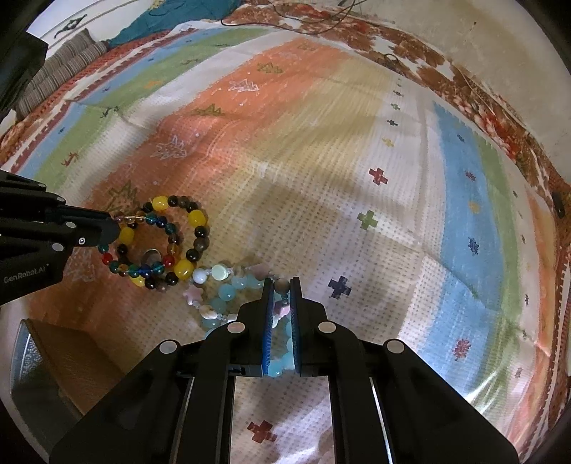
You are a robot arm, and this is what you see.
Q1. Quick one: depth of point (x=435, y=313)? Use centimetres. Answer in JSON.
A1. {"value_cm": 13.6}

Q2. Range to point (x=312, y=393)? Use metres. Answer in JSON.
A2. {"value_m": 0.115}

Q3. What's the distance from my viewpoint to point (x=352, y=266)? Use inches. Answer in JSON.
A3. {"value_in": 6.0}

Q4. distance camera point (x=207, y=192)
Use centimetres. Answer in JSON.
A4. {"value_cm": 16.9}

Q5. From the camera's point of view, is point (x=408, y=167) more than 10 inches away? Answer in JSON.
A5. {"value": false}

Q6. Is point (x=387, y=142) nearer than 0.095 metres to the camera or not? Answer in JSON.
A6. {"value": false}

